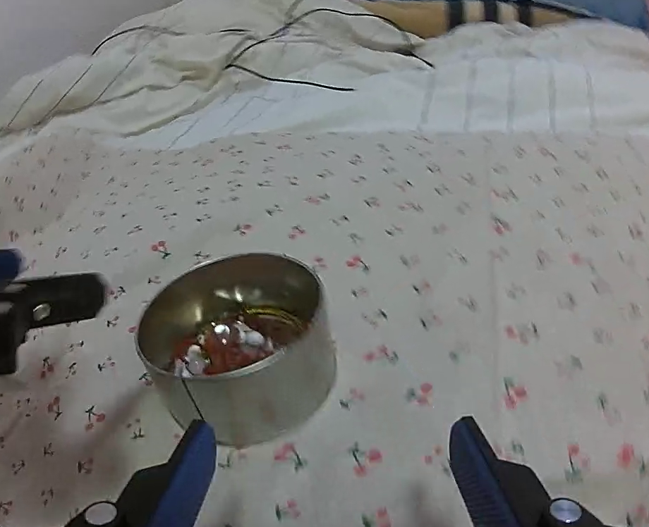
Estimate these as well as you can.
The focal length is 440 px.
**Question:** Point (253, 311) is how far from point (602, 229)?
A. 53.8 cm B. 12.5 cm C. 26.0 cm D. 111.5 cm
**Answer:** C.

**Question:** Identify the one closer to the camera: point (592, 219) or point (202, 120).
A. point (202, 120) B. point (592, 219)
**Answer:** B.

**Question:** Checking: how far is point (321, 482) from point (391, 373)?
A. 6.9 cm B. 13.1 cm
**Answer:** A.

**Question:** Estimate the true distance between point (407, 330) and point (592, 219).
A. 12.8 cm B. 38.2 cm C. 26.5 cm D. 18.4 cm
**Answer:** D.

